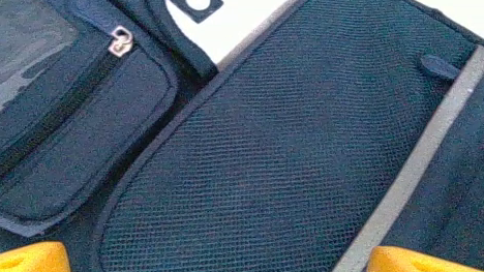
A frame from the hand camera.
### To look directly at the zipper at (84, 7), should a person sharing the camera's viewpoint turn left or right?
left

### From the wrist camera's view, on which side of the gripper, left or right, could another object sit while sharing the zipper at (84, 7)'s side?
left

